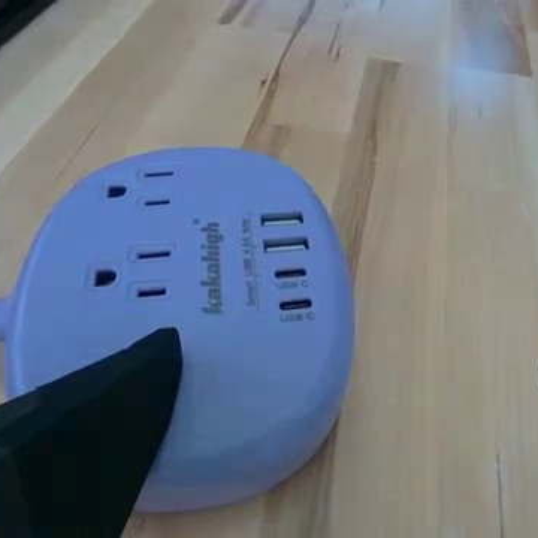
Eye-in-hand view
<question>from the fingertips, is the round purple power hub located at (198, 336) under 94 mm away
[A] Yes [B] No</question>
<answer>A</answer>
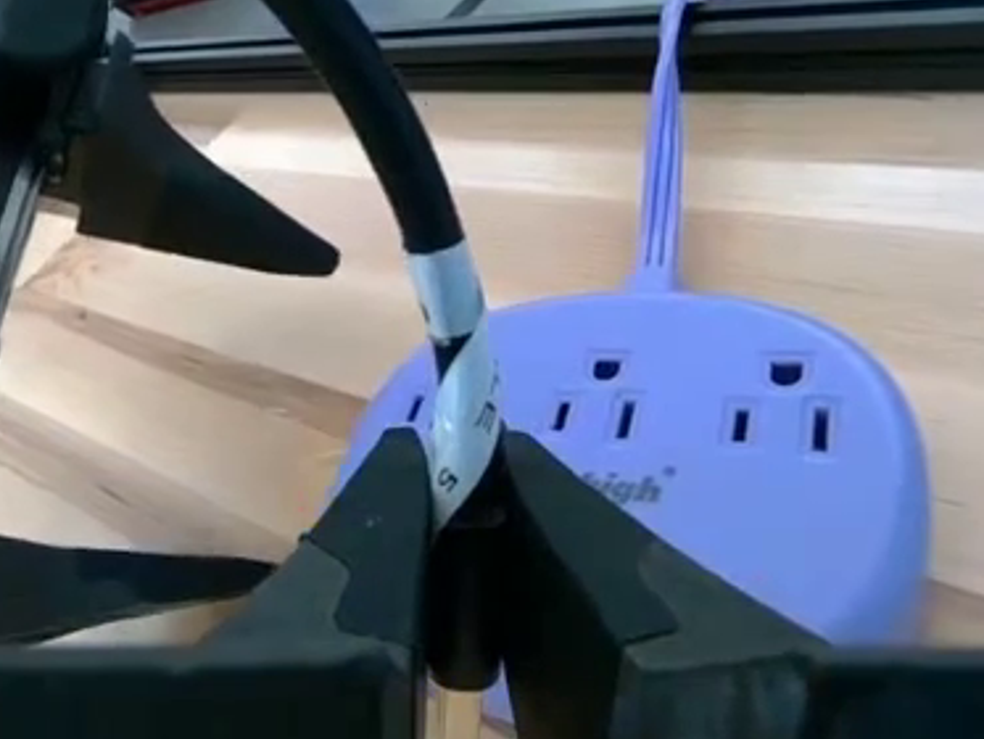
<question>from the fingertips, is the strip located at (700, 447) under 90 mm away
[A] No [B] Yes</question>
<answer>B</answer>
